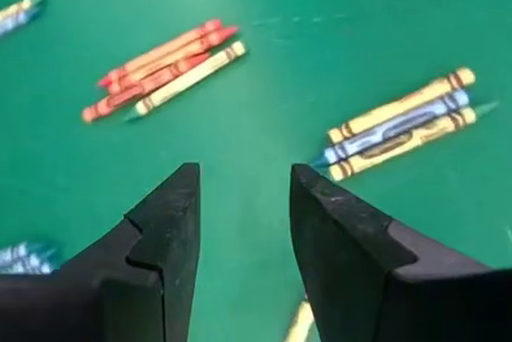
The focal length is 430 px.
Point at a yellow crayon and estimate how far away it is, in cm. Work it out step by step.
Pixel: (456, 79)
Opposite edges: (329, 136), (473, 73)
Span in pixels = sqrt((473 - 329)^2 + (136 - 73)^2) = 157 px
Physical span ≈ 8.0 cm
Depth = focal length * physical span / span in pixels = 430 * 8.0 / 157 = 21.9 cm
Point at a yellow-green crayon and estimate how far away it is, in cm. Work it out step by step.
Pixel: (220, 60)
Opposite edges: (126, 117), (244, 45)
Span in pixels = sqrt((244 - 126)^2 + (117 - 45)^2) = 138 px
Physical span ≈ 8.9 cm
Depth = focal length * physical span / span in pixels = 430 * 8.9 / 138 = 27.7 cm
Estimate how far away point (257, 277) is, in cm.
22.9
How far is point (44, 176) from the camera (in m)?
0.29
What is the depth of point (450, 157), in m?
0.22
